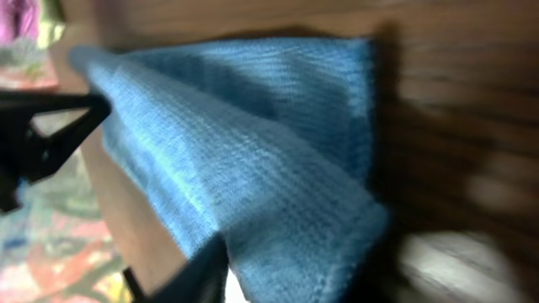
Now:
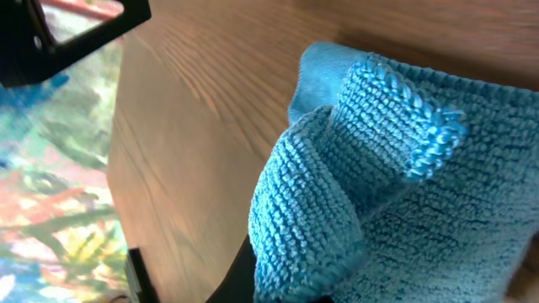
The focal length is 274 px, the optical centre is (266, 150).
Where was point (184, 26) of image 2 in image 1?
[66, 68]
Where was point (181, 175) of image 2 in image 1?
[111, 187]
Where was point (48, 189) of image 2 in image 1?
[70, 250]
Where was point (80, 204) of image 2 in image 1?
[104, 253]
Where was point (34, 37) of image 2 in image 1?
moved
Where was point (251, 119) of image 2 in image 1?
hidden
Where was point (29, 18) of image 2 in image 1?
moved
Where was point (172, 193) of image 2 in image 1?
[115, 205]
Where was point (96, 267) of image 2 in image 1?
out of view
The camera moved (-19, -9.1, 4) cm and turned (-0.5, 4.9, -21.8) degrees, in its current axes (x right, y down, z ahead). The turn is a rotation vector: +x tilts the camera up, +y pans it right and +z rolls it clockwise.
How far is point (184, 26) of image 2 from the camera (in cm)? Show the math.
Same point in image 1: (66, 68)
Lens distortion: small
With the camera's turn undone = (66, 68) rotated by (0.5, -4.9, 21.8) degrees = (77, -18)
Parallax in x = 77 - 184 = -107 px
Pixels from centre = 77 - 266 = -189 px
Depth = (focal length * move right - pixels from centre * move ahead) / parallax = (274 * (-19) - (-189) * 4) / (-107) = (-5206 - (-756)) / (-107) = -4450 / (-107) = 41.6 cm
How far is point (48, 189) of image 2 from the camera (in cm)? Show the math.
Same point in image 1: (70, 250)
Lens distortion: small
With the camera's turn undone = (70, 250) rotated by (0.5, -4.9, 21.8) degrees = (8, 164)
Parallax in x = 8 - 48 = -40 px
Pixels from centre = 8 - 266 = -258 px
Depth = (focal length * move right - pixels from centre * move ahead) / parallax = (274 * (-19) - (-258) * 4) / (-40) = (-5206 - (-1032)) / (-40) = -4174 / (-40) = 104.3 cm
